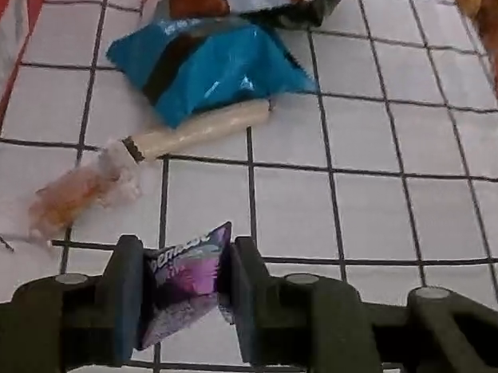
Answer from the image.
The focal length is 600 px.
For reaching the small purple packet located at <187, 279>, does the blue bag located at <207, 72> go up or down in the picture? down
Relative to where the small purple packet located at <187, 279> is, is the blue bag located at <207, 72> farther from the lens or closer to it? farther
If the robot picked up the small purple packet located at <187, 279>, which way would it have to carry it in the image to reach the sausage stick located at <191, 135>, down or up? up
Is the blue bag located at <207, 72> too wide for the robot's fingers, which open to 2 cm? yes
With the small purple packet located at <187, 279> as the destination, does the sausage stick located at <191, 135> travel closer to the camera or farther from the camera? closer
